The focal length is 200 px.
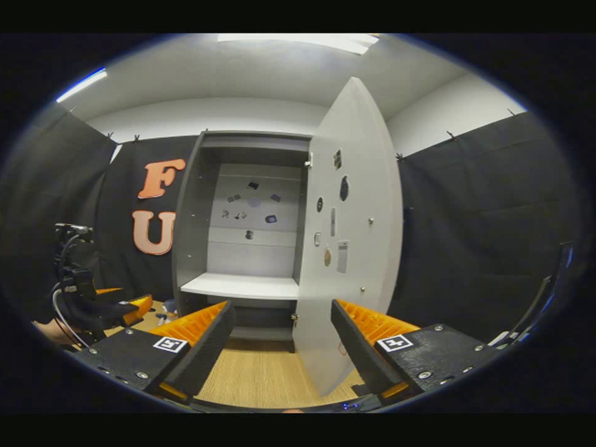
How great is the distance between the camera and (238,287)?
2.135ft

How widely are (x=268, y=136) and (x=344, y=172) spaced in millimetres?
455

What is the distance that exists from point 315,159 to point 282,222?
42.5 centimetres

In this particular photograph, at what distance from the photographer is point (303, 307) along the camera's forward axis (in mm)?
487

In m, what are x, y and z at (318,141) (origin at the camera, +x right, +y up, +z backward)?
(0.064, 0.267, -0.528)

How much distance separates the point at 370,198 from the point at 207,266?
0.832m

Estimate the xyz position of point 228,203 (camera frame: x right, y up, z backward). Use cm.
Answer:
(-32.0, 10.5, -87.6)

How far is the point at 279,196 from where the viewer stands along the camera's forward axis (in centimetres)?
91.7

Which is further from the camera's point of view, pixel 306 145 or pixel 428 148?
pixel 428 148

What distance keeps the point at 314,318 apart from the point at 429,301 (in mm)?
881

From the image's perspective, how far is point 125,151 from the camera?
867mm

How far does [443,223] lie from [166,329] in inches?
46.70

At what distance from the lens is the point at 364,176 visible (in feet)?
0.814

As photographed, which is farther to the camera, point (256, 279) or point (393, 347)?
point (256, 279)

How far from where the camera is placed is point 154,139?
931mm

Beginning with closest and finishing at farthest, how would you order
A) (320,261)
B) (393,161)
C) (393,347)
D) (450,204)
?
(393,347) < (393,161) < (320,261) < (450,204)

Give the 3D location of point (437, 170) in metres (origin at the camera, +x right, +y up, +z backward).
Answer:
(0.836, 0.358, -0.922)

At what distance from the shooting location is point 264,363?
1.747ft

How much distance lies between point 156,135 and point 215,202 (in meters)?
1.454

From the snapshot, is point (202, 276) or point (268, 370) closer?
point (268, 370)

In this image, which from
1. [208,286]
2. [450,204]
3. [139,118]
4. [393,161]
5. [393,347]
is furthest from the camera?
[139,118]

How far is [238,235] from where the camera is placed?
0.865m

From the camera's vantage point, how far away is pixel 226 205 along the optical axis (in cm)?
87.3
